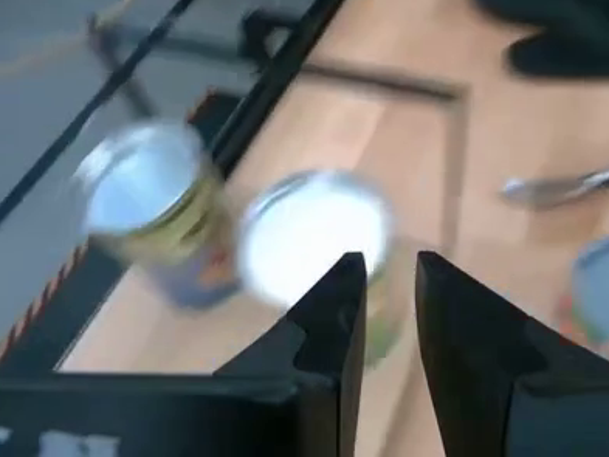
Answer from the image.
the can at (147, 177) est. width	7 cm.
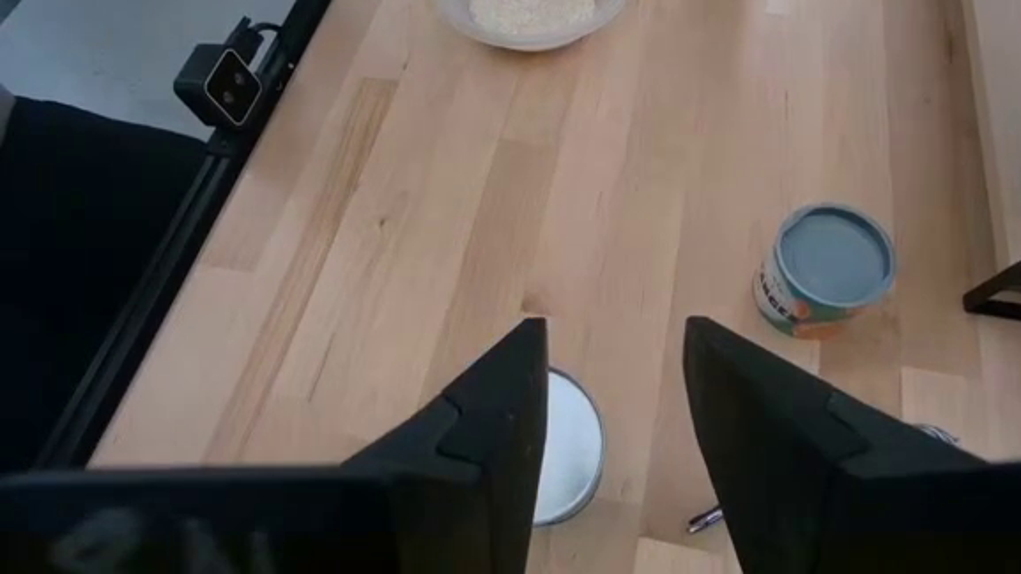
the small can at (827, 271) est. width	8 cm.
